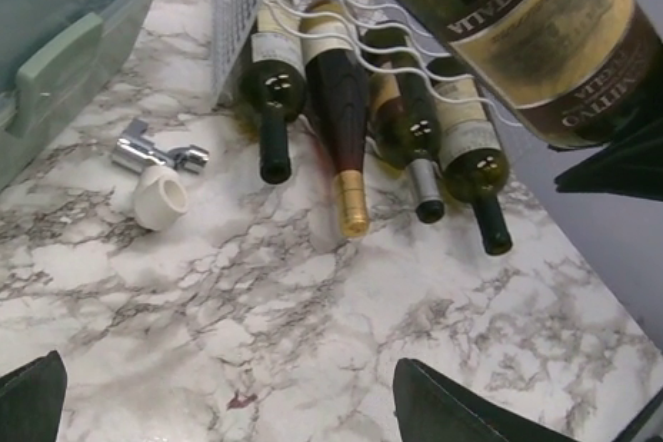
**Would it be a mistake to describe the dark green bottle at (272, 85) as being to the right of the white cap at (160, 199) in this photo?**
no

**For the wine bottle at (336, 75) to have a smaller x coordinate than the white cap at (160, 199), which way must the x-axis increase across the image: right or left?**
left

